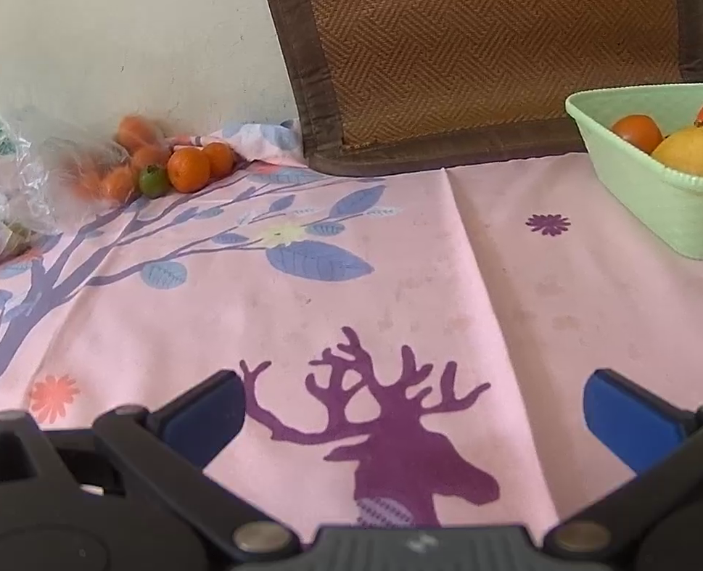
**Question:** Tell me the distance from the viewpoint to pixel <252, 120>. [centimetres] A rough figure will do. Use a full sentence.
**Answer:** Pixel <252, 120> appears at a camera distance of 49 cm.

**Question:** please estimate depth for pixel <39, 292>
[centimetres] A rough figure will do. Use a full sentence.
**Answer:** In this image, the depth of pixel <39, 292> is roughly 33 cm.

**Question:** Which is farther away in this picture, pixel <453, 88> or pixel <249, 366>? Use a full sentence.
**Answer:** Measured from the camera, the farther of pixel <453, 88> and pixel <249, 366> is pixel <453, 88>.

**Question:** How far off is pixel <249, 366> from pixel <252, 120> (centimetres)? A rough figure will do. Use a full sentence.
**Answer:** The Euclidean distance from pixel <252, 120> to pixel <249, 366> measures 32 cm.

